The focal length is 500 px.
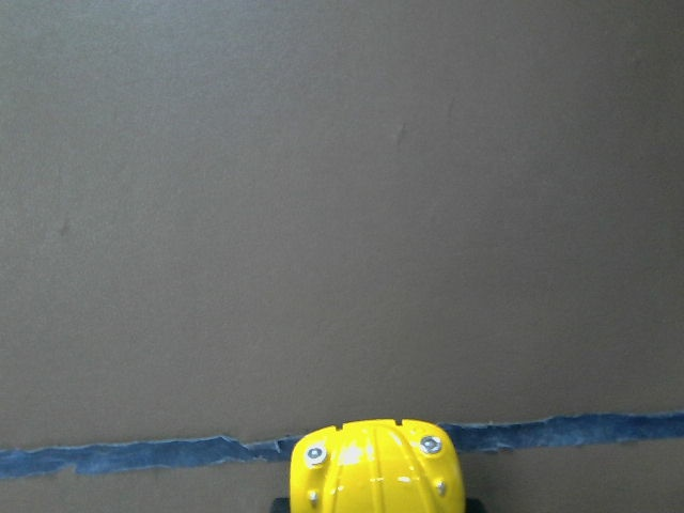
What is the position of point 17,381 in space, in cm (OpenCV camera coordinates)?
(-11.1, 4.2, 17.0)

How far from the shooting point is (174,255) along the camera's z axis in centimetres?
17.6

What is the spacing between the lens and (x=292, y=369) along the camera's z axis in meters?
0.169

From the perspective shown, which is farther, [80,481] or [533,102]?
[533,102]

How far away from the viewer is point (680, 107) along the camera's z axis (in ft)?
0.600

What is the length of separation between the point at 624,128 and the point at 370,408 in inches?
5.40

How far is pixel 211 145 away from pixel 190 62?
0.035 meters

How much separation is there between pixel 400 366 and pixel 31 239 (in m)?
0.139

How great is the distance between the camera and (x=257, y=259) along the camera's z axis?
176 millimetres

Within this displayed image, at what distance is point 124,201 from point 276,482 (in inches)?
4.40

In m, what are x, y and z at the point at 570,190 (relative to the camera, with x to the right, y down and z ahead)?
(0.082, -0.024, 0.178)

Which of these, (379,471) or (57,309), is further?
(57,309)

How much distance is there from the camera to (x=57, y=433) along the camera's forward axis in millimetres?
167

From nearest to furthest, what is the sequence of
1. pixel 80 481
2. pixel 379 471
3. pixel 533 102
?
pixel 379 471 < pixel 80 481 < pixel 533 102

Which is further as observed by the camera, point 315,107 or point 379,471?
point 315,107

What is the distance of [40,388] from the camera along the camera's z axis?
16.9 centimetres

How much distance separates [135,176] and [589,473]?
0.187m

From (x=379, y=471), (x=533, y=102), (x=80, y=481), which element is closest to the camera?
(x=379, y=471)

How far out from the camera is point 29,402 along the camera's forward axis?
0.553 feet

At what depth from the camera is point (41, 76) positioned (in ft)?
0.619

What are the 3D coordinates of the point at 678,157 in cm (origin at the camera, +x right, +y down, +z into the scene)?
(12.2, -3.7, 18.0)

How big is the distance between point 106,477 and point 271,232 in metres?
0.099

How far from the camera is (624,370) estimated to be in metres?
0.167
